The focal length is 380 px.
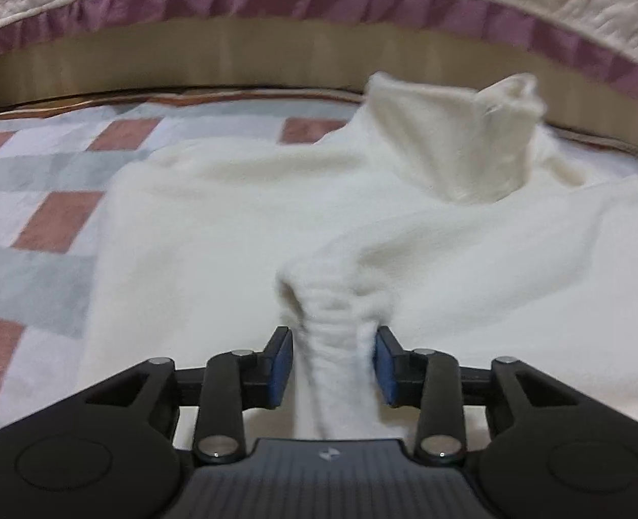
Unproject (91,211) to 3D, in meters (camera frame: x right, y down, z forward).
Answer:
(-0.185, -0.037, 0.267)

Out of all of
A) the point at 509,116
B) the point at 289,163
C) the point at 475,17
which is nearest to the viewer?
the point at 509,116

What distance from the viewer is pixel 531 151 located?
279mm

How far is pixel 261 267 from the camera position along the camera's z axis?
20.7cm

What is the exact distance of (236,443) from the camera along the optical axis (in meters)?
0.064

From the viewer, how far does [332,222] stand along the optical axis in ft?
0.770

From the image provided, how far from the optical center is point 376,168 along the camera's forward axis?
273mm

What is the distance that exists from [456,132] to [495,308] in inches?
5.01

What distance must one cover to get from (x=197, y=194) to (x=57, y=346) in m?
0.134

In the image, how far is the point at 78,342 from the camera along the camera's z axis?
0.191 meters

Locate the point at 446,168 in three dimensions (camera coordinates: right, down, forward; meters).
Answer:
(0.090, -0.064, 0.252)

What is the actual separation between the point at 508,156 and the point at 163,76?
0.412 m

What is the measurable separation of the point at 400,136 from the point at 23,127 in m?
0.493

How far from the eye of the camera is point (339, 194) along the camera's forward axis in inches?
10.03

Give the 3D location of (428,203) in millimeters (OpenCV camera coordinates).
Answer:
(76, -39, 254)

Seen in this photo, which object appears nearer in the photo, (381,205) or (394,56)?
(381,205)

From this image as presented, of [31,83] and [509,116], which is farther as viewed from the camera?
[31,83]

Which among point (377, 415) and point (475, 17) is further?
point (475, 17)

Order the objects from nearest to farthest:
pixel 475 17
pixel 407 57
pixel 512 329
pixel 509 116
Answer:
pixel 512 329, pixel 509 116, pixel 475 17, pixel 407 57

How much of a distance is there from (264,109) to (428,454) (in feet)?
1.251

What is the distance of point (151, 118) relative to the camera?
37.0 centimetres

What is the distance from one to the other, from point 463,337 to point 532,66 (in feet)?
1.207

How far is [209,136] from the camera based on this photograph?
341mm
